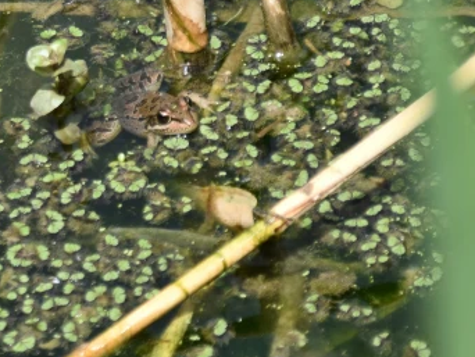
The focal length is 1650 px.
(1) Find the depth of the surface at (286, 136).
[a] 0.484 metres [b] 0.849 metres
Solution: b
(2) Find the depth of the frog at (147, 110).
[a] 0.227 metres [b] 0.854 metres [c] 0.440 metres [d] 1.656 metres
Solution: b
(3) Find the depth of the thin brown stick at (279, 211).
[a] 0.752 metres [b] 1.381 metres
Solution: a
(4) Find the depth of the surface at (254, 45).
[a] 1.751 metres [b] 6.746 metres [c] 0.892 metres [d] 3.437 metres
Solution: c
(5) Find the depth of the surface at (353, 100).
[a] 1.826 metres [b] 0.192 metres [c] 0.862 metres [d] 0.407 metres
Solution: c
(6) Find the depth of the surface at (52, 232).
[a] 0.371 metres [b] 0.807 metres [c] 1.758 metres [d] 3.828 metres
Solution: b
